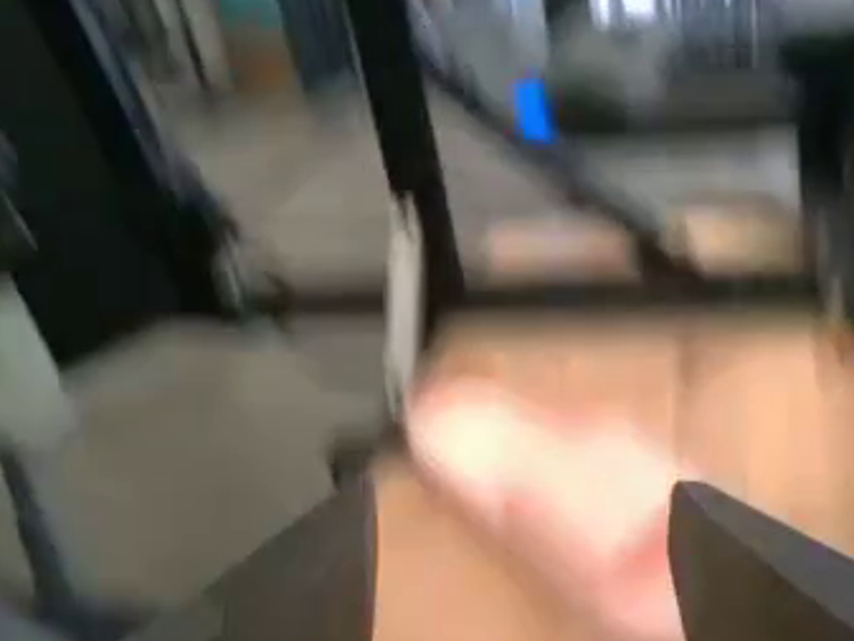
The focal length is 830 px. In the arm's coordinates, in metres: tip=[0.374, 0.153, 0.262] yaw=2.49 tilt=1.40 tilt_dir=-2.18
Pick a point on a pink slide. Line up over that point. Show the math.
Pink slide: at (556, 480)
Going straight down, the gripper lands: below the image
Gap right in the image ≈ -0.005 m
Gap up in the image ≈ 0.263 m
Image right, in the arm's axes = (cos(yaw), sin(yaw)) = (cos(2.49), sin(2.49)) = (-0.795, 0.606)
Image up, in the arm's axes = (-sin(yaw), cos(yaw)) = (-0.606, -0.795)
Move = gap right × image right + gap up × image up = -0.005 × (-0.795, 0.606) + 0.263 × (-0.606, -0.795) = (-0.155, -0.212) m
Target = tip + move = (0.374, 0.153) + (-0.155, -0.212) = (0.219, -0.059) m
Distance to move = √((-0.155)² + (-0.212)²) = 0.263 m
Lined up before moving (within 0.02 m)? 0.263 ≥ 0.02, so no
